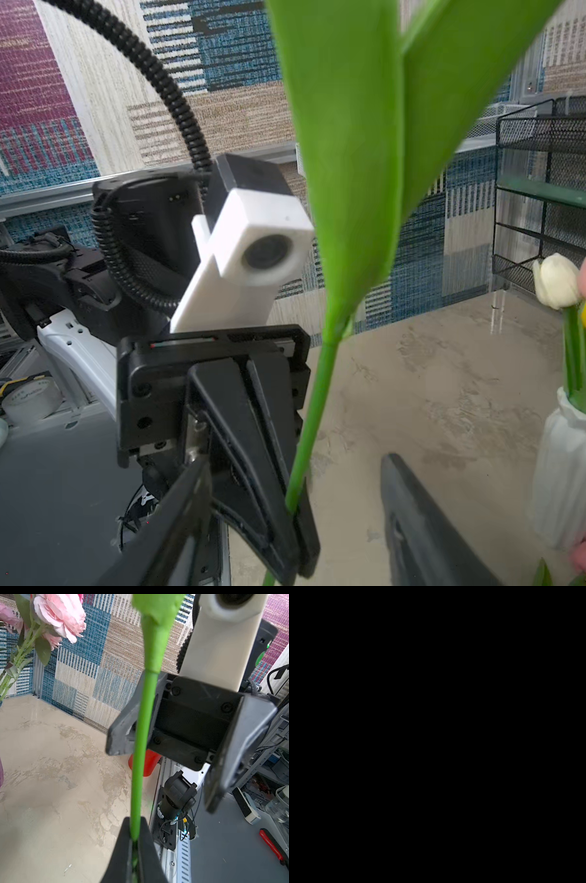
whats the distance gripper tips -> the white vase at (580, 470)
Answer in inches.
Answer:
My estimate: 14.0 inches.
